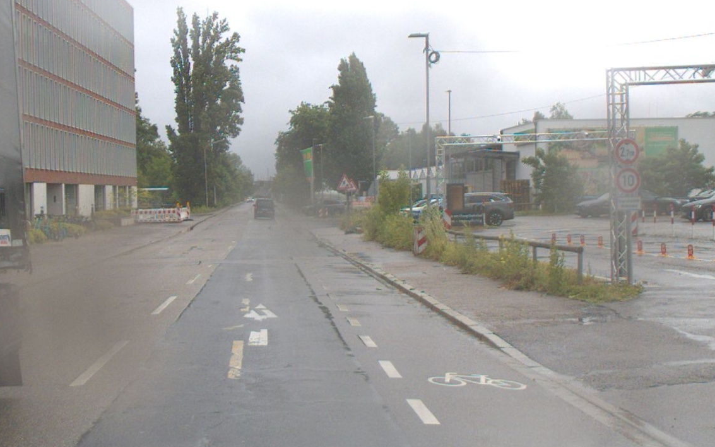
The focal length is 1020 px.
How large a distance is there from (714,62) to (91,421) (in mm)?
13752

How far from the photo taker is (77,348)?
1030 centimetres

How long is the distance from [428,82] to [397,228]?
757 cm

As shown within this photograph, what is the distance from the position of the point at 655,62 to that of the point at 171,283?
9.40 meters

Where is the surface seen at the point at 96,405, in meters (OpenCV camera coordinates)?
(-1.88, 1.25, 7.26)

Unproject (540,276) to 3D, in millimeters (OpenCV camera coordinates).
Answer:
(3140, 869, 17829)

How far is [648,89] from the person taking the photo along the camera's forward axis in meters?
17.2

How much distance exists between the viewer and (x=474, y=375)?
30.9ft

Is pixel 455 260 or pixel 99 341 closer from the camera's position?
pixel 99 341

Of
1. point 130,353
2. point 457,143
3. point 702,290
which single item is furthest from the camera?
point 457,143

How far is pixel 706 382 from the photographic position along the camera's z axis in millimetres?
8994

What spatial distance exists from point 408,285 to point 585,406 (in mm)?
11532

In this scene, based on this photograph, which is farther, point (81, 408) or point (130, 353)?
point (130, 353)

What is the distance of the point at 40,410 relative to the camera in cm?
707

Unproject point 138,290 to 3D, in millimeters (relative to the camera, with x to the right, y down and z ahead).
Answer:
(-3876, 1131, 17821)

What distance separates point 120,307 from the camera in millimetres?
14904

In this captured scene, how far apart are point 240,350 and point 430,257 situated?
17.7 m

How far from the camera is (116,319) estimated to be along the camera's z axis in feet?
42.7

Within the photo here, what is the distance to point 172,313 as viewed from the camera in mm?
13884

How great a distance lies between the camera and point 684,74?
1779cm

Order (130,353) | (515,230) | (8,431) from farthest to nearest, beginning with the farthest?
(515,230), (130,353), (8,431)

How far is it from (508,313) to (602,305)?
1391 mm

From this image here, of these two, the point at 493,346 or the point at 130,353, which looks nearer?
the point at 130,353
